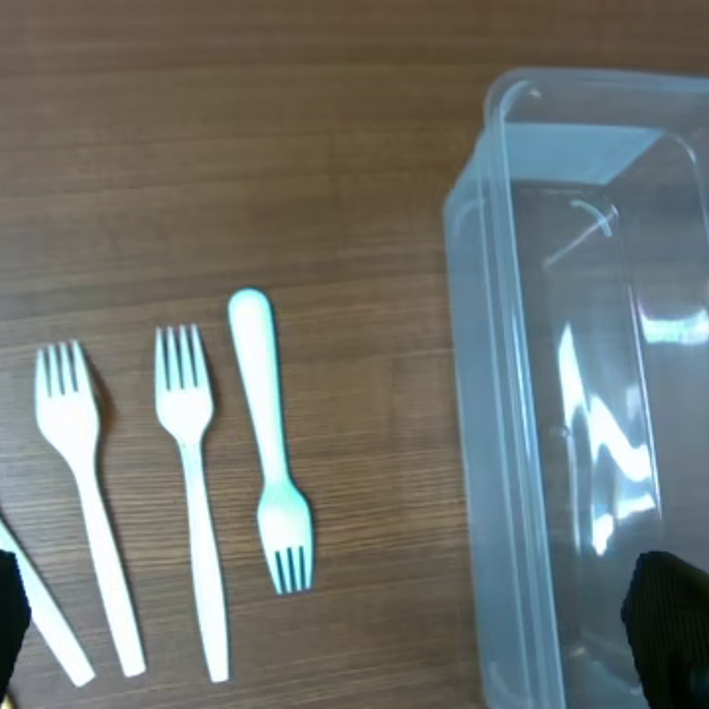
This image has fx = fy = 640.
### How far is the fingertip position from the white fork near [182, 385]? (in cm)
24.7

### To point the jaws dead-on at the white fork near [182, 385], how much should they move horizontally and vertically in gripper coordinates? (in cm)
left: 7.6 / down: 8.6

